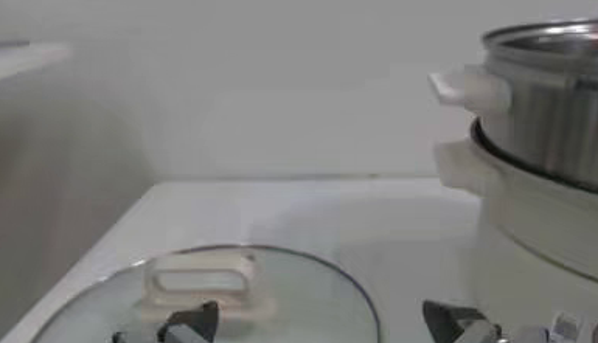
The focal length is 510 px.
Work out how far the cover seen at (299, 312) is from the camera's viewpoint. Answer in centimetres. Around 43.5 centimetres.
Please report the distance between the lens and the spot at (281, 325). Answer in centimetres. It's 42.2 centimetres away.
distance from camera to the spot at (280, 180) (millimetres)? I'd estimate 733 millimetres.
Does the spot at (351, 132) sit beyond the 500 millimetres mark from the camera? Yes.
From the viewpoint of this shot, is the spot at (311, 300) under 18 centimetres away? No.
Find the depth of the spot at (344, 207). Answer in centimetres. Around 64.2 centimetres.
